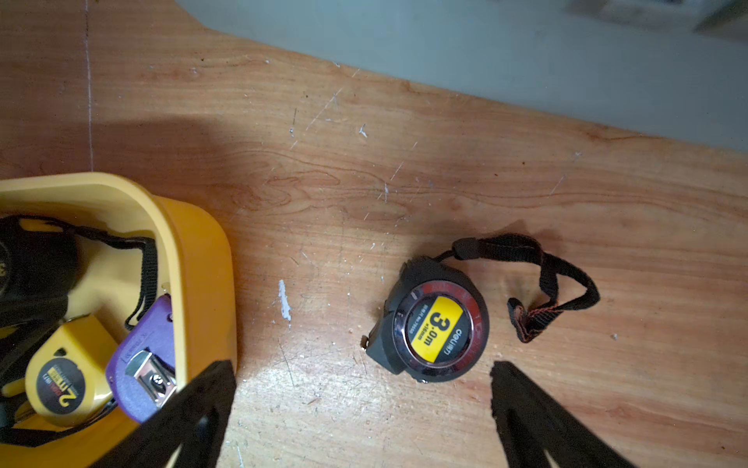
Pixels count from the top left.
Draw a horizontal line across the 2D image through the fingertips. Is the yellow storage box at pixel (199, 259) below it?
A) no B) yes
A
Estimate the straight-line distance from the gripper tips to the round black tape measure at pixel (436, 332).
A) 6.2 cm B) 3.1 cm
A
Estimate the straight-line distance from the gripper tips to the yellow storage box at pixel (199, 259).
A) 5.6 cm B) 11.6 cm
B
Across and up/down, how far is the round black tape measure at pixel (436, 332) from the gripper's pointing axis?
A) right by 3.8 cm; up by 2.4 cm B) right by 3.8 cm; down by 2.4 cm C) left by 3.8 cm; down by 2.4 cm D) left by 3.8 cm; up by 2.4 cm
B
